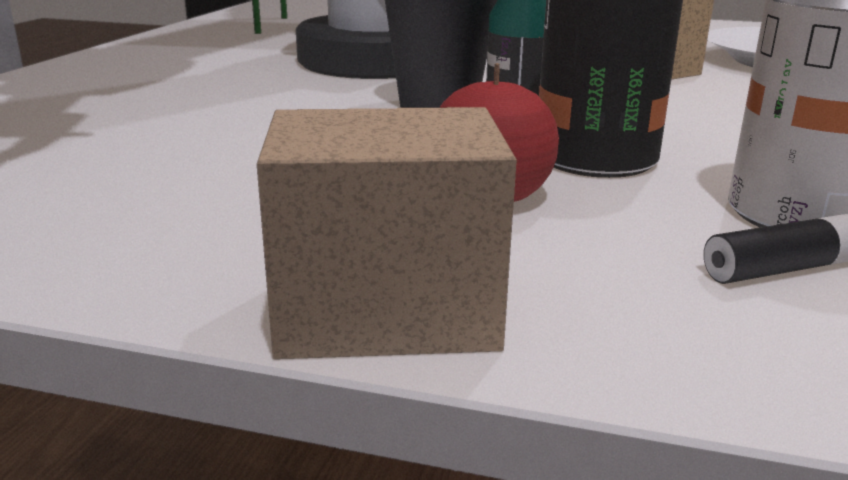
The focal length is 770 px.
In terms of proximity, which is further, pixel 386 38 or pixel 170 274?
pixel 386 38

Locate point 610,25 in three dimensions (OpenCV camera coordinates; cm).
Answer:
(9.7, -11.2, 40.1)

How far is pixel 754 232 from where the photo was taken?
1.053 ft

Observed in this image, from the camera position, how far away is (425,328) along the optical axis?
0.27 metres

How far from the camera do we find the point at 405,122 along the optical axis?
0.28 m

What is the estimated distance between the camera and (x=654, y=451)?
23.6 centimetres

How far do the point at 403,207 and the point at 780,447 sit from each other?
135mm

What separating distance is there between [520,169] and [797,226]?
12.3 cm

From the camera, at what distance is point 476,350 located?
27.3cm

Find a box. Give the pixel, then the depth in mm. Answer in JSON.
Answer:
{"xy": [386, 231], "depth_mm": 251}

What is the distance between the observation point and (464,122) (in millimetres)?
278

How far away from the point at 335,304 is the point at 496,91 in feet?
0.53

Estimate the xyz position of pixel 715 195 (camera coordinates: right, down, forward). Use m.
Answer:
(0.158, -0.024, 0.417)

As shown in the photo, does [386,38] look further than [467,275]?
Yes

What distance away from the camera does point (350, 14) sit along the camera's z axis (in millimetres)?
659

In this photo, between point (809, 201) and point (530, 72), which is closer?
point (809, 201)

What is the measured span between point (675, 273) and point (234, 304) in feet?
0.61

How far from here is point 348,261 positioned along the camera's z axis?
0.834 ft
